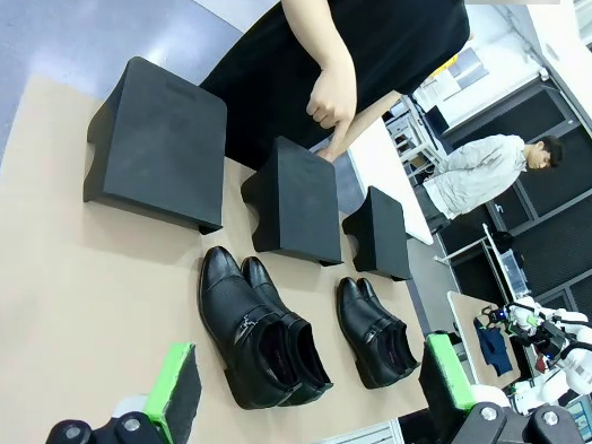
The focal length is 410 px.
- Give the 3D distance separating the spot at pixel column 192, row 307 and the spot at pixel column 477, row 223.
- about 5475 millimeters
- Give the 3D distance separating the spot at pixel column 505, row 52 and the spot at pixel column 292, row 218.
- about 5740 millimeters
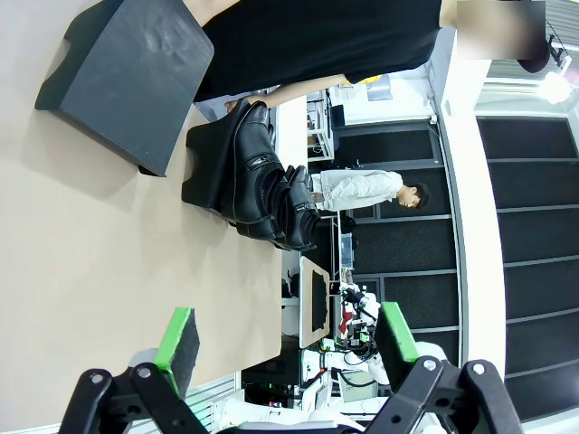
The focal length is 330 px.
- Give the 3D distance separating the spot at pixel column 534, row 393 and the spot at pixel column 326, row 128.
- about 4910 millimeters
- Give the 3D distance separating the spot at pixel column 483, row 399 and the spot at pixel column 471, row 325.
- about 4804 millimeters
